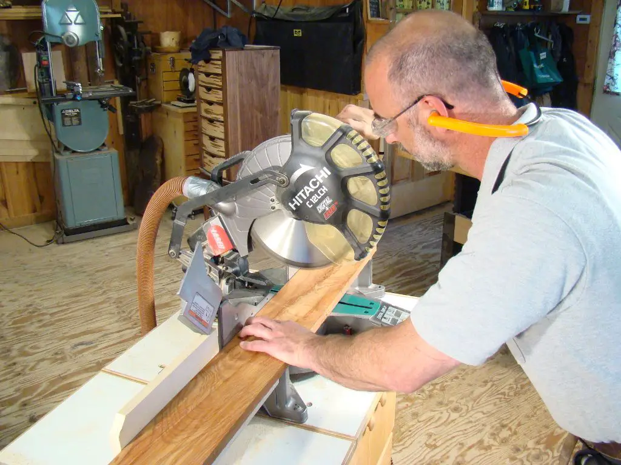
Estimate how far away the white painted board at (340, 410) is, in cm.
140.3
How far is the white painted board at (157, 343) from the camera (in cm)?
156.5
